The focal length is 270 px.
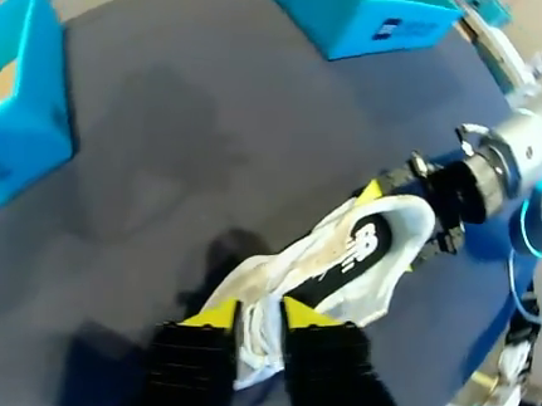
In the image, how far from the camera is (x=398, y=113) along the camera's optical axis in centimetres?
39.5

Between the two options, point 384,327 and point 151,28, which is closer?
point 384,327

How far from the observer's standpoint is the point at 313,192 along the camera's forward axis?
32.9 centimetres

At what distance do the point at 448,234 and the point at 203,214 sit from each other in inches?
11.16

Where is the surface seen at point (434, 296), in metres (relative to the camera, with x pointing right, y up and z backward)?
(0.250, -0.142, -0.333)

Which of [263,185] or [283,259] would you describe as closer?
[283,259]

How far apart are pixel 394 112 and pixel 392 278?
0.945 ft

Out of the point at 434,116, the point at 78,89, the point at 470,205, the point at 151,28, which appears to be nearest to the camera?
the point at 470,205

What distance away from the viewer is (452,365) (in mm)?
314

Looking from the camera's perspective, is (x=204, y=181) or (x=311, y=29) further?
(x=311, y=29)

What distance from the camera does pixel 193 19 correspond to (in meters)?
0.36

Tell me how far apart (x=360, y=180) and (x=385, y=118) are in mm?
127

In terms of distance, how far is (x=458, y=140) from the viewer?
0.42m

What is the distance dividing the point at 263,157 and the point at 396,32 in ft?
1.15

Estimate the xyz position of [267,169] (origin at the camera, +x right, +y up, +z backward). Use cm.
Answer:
(-0.5, 4.1, -32.4)

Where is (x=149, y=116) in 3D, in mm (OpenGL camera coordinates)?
(-158, 113, -307)

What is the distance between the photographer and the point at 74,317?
232mm

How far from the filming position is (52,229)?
9.76 inches

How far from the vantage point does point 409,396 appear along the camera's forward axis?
289mm

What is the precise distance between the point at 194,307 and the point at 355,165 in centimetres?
27.3

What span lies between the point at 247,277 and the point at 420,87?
1.557 ft

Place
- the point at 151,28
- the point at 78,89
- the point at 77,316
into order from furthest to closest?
the point at 151,28 > the point at 78,89 > the point at 77,316

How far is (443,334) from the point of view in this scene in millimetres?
322
